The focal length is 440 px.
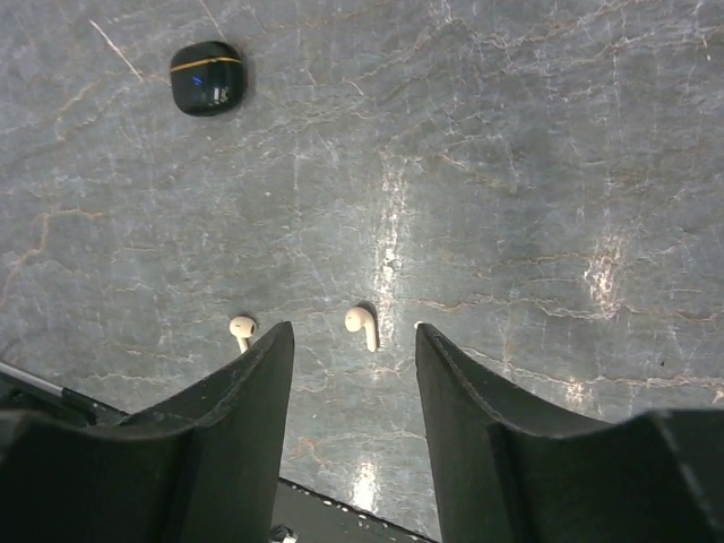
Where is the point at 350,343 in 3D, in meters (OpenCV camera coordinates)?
(-0.007, 0.048, 0.299)

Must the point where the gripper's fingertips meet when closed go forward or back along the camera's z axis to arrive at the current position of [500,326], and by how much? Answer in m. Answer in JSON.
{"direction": "forward", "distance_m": 0.109}

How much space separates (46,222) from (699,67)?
0.49m

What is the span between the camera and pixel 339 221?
11.28 inches

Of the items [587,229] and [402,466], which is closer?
[587,229]

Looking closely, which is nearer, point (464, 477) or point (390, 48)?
point (464, 477)

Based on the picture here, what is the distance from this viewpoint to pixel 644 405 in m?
0.23

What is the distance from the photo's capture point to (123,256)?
371mm

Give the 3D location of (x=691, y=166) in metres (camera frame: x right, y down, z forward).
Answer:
(0.159, -0.050, 0.209)

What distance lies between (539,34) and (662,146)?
8.3 centimetres

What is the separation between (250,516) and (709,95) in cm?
25.2

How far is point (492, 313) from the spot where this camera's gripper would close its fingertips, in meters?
0.14

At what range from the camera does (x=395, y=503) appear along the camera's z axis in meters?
0.31

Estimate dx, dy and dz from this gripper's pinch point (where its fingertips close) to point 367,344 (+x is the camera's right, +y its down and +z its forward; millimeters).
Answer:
(7, 27, 146)

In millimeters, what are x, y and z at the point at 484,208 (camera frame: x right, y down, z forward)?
(71, -36, 250)

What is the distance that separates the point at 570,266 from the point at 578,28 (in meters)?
0.12

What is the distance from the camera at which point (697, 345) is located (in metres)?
0.22

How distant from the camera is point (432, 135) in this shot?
254 mm

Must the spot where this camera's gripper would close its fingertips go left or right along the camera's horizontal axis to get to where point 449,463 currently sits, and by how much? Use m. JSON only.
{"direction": "right", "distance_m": 0.021}

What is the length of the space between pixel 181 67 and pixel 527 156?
22.5 cm

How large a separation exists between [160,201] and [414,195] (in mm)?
206

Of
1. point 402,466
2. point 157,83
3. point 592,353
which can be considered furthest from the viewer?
point 157,83

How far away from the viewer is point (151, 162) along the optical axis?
1.119 feet

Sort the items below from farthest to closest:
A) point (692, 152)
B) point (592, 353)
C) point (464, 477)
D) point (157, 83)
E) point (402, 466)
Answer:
point (157, 83), point (402, 466), point (592, 353), point (692, 152), point (464, 477)

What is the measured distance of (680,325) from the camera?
0.22m

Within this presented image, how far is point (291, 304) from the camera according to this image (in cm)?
31.3
